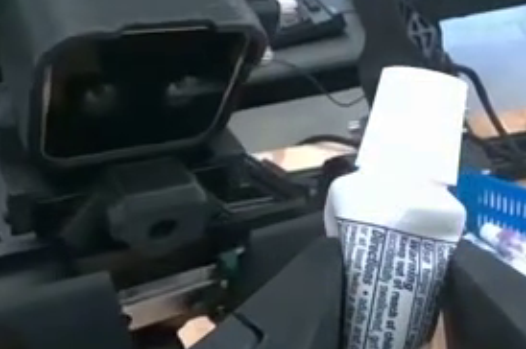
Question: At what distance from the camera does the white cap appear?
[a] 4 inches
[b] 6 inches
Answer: a

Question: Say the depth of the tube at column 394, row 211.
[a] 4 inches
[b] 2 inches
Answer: a

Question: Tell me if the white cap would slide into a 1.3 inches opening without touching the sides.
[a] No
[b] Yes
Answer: b

